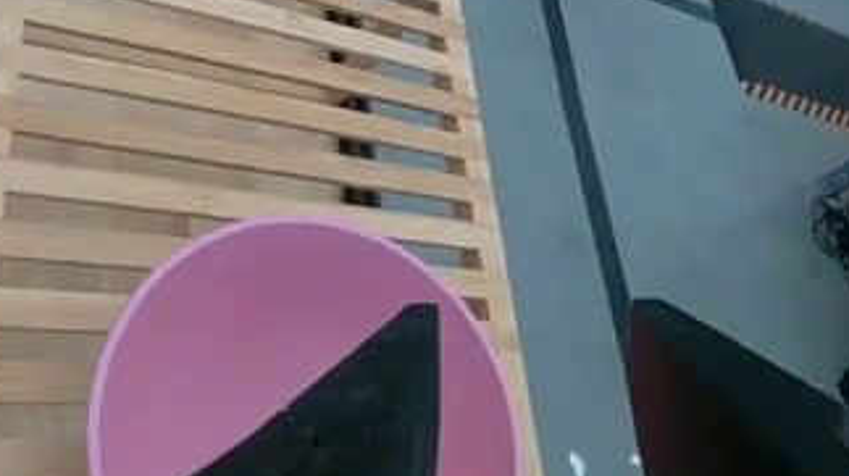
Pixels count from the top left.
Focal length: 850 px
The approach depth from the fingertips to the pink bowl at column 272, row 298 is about 18cm.
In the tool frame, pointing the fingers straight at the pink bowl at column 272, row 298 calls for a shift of 7cm to the left and 9cm down.
